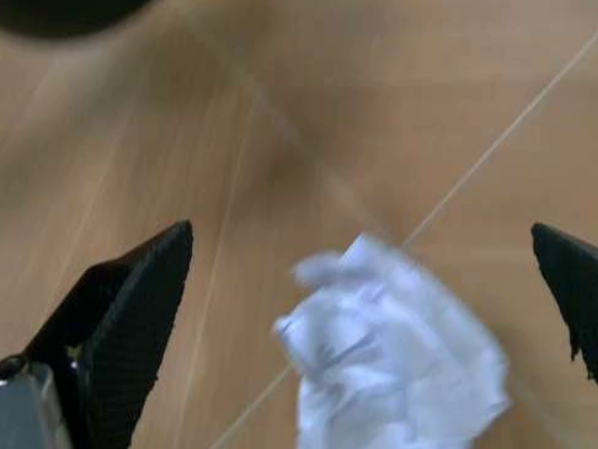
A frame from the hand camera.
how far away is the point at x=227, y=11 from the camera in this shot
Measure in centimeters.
50.8
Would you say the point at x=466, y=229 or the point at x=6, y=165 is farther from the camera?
point at x=6, y=165
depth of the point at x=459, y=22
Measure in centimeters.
41.3
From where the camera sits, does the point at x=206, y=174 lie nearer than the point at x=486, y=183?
no
